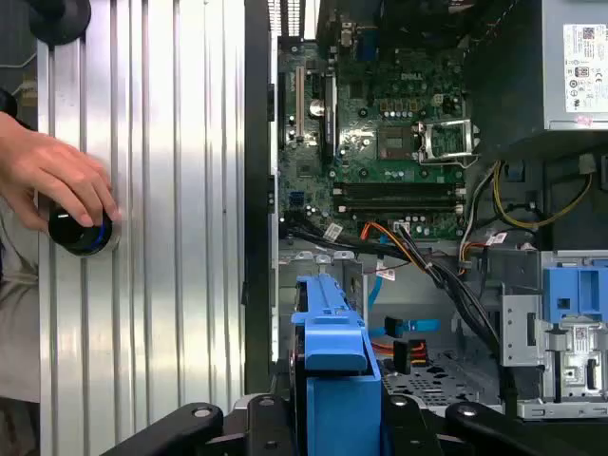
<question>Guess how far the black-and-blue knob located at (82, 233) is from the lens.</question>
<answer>Depth: 17.0 in.</answer>
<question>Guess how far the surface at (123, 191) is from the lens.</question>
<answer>Depth: 19.0 in.</answer>
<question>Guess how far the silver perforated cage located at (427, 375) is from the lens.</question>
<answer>Depth: 16.4 in.</answer>
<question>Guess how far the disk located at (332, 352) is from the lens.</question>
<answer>Depth: 4.2 in.</answer>
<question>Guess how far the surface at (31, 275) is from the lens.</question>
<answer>Depth: 26.1 in.</answer>
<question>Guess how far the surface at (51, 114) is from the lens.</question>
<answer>Depth: 19.0 in.</answer>
